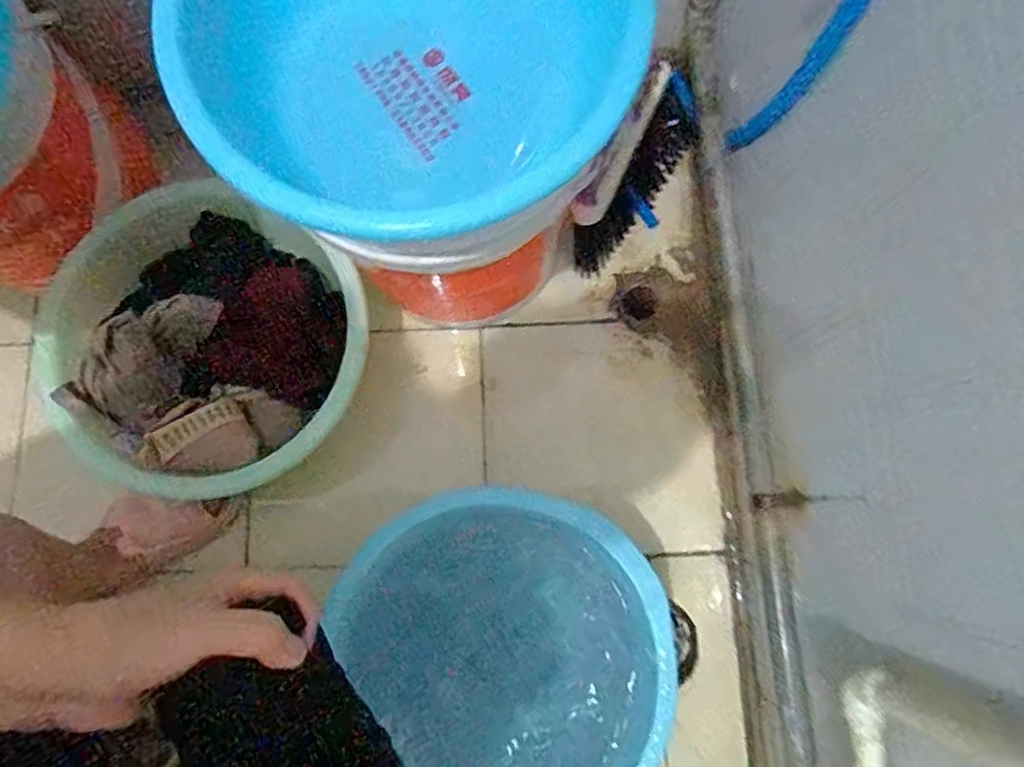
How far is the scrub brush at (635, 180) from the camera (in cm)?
79.6
